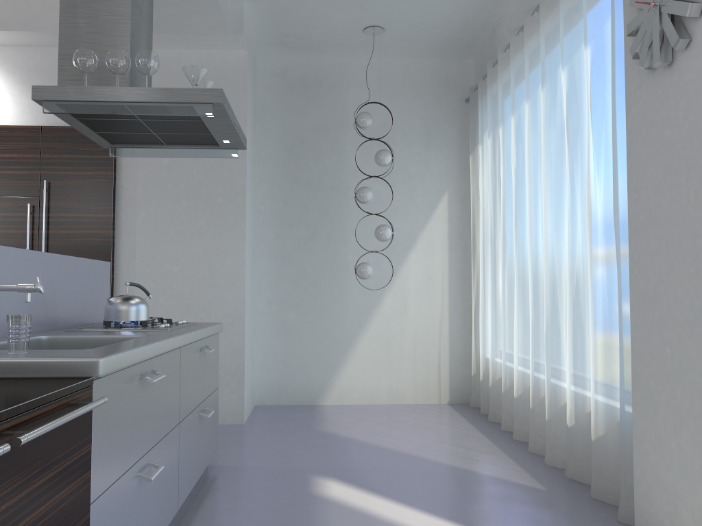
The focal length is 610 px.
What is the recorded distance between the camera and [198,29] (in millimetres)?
4838

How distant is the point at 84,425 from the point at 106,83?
7.08ft

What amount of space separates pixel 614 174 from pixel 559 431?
5.48ft

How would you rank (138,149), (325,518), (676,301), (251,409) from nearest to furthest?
(676,301) → (325,518) → (138,149) → (251,409)

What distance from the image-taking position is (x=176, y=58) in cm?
523

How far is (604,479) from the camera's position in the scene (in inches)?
124

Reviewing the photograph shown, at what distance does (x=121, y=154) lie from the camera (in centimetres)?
388

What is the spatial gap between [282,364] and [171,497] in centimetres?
331

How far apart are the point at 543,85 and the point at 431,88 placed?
7.80 feet

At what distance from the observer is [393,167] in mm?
6155

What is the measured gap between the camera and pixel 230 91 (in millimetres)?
5240

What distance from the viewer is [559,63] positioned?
12.7 feet

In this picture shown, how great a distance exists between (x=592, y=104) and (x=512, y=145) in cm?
137

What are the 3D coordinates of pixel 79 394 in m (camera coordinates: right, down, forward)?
(-0.74, 0.36, 1.65)

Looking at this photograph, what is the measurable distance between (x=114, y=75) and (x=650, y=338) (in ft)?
9.61

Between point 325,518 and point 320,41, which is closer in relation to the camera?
point 325,518

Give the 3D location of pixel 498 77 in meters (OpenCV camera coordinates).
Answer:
(1.21, -1.52, 4.97)

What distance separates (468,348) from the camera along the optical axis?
610 cm

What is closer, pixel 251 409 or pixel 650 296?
pixel 650 296

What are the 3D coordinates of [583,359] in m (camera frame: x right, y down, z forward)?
(1.33, 0.55, 3.48)

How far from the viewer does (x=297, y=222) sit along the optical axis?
6076 millimetres

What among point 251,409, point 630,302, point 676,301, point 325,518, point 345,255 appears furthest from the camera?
point 345,255
